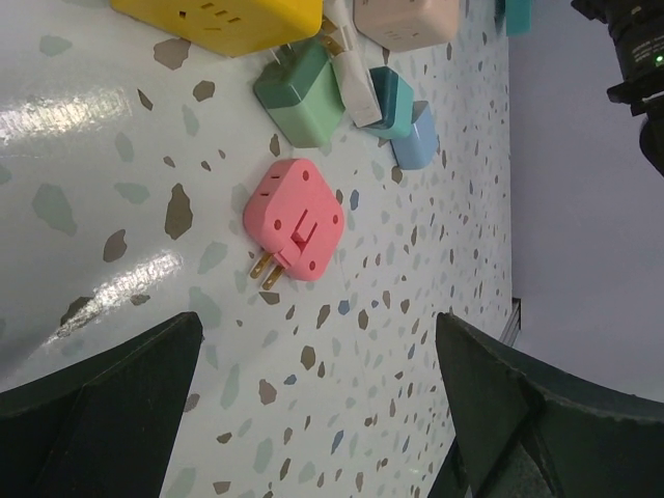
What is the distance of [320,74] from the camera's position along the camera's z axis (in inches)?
8.54

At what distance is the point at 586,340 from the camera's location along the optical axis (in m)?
0.794

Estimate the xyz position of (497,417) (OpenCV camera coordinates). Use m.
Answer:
(0.037, 0.038, 0.093)

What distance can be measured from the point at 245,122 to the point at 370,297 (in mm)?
182

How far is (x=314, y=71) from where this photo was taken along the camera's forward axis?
0.214 metres

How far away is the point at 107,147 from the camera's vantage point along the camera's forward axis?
15.8 cm

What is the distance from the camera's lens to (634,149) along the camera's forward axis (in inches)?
24.14

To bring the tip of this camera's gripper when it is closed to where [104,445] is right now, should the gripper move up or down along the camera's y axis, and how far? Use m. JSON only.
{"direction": "down", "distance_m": 0.017}

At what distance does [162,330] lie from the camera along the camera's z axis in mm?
119

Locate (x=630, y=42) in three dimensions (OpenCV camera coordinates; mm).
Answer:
(272, -196, 373)

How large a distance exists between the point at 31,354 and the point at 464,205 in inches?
18.32

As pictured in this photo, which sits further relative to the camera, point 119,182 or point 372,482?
point 372,482

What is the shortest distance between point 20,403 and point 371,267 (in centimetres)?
28.0

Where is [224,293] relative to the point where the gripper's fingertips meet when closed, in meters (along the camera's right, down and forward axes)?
(-0.052, -0.003, 0.065)

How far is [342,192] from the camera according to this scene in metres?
0.293

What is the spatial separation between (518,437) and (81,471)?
0.087 meters

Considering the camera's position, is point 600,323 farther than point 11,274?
Yes

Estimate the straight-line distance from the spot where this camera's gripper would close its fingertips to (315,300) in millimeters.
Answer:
131

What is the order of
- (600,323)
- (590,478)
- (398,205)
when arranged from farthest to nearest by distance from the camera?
(600,323)
(398,205)
(590,478)

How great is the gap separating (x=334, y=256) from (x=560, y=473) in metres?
0.230

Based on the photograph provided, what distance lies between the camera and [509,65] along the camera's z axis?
64.9 centimetres

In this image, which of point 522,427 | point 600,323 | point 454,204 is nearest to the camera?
point 522,427

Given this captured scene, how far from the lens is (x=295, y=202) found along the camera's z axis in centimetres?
22.7

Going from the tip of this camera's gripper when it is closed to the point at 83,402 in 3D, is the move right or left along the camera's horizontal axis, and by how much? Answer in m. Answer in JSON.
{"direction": "left", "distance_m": 0.042}

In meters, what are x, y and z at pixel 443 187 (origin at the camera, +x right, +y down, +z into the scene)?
(0.116, -0.072, 0.448)

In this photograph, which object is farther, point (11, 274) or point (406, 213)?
point (406, 213)

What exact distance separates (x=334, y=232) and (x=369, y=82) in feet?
0.305
